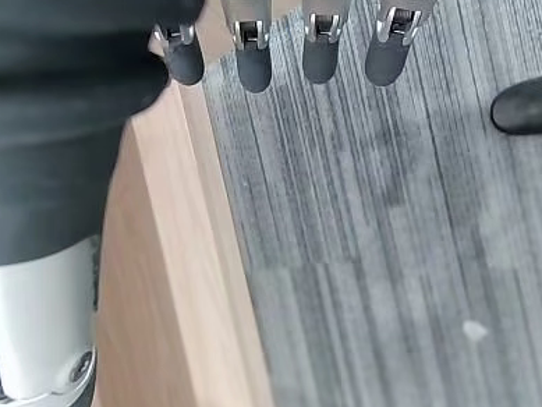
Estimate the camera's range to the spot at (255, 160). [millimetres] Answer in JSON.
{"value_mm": 719}
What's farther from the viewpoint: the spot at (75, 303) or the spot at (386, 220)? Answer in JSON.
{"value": "spot at (386, 220)"}
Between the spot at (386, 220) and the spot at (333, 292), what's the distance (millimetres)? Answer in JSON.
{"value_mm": 142}
